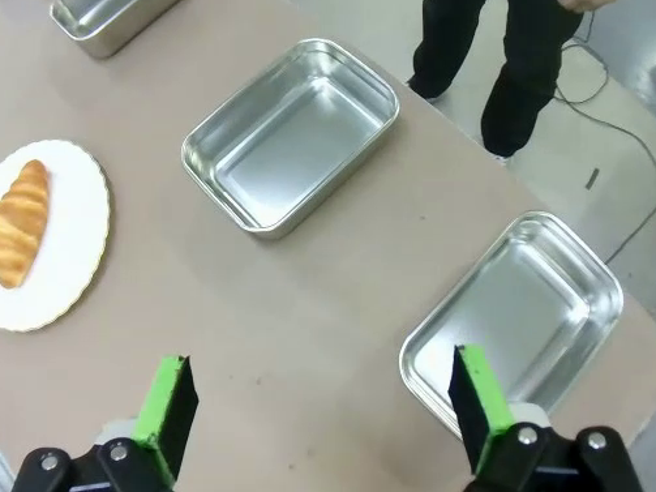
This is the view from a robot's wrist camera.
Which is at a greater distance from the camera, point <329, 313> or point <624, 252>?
point <624, 252>
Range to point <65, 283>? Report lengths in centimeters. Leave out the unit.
43
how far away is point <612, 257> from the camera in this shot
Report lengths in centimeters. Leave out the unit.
127
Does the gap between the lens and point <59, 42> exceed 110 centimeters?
No
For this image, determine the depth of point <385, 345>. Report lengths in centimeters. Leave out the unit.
40
